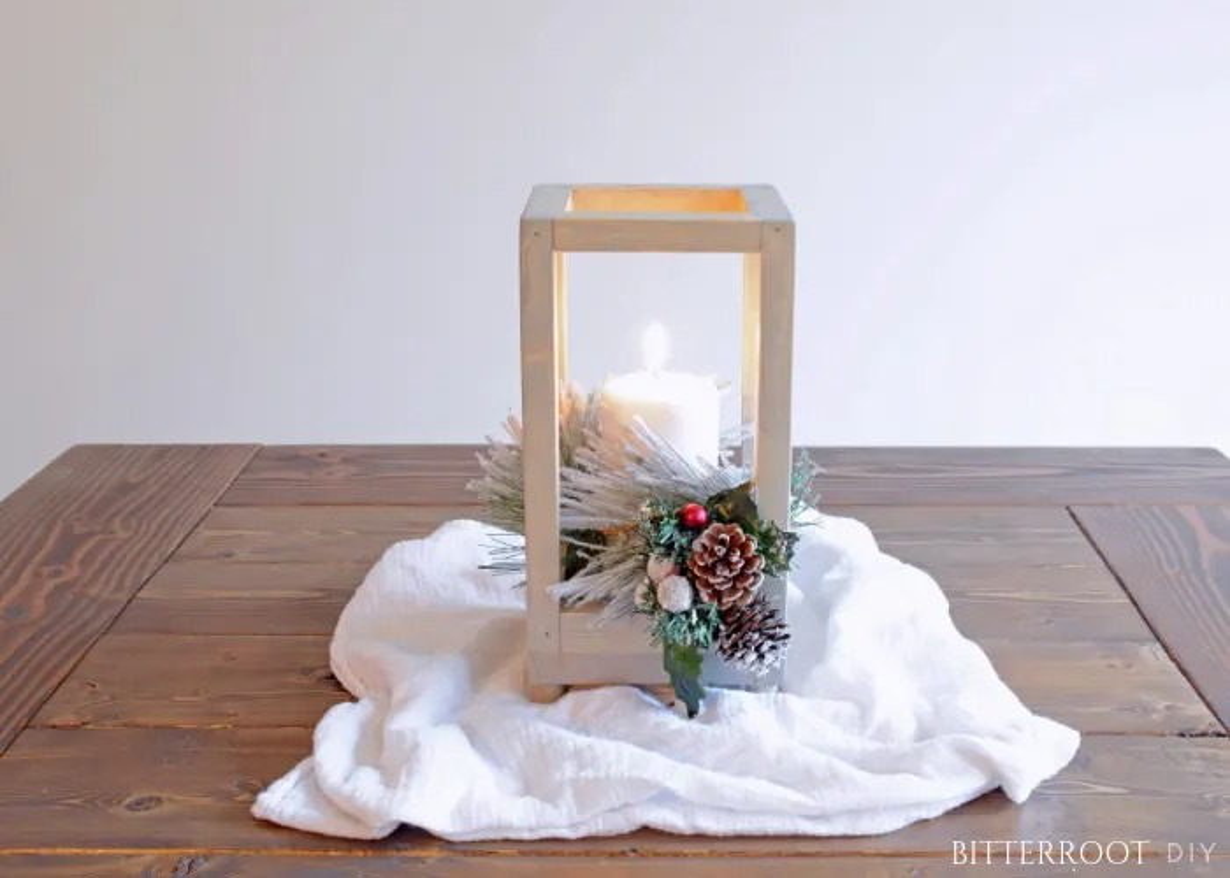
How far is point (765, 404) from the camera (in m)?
0.908
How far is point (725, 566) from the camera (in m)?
0.901
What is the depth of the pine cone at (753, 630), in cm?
91.6
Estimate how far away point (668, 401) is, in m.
0.979
